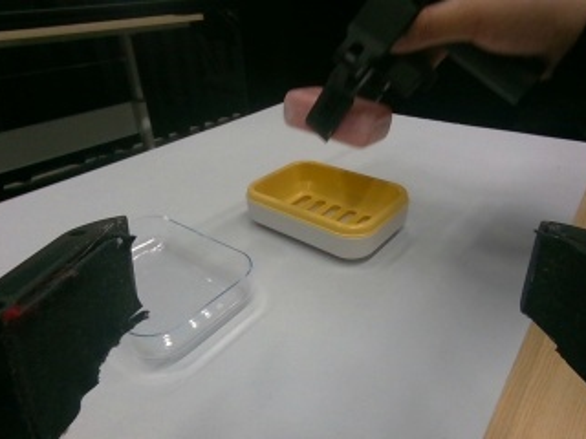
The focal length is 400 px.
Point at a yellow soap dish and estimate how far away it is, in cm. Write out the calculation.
Location: (326, 205)
Opposite edges: (249, 187), (397, 228)
Apparent size = √((397 - 249)² + (228 - 187)²) = 154 px
Real size ≈ 13.7 cm
Distance = focal length · real size / apparent size = 400 · 13.7 / 154 = 35.6 cm
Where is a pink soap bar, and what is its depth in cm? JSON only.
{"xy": [365, 125], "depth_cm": 29.5}
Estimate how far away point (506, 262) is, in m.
0.32
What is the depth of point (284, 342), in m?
0.25
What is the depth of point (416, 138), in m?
0.57
